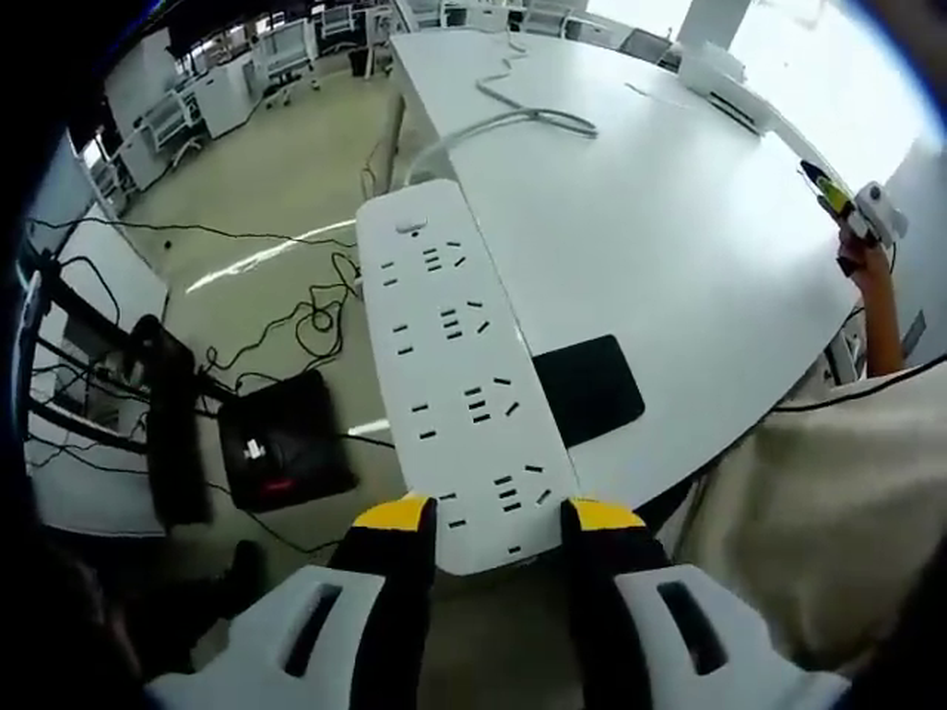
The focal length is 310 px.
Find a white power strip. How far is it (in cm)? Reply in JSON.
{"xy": [478, 443], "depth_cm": 13.1}
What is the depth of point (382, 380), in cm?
14.0
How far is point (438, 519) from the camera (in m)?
0.119
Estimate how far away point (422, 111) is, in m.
0.275
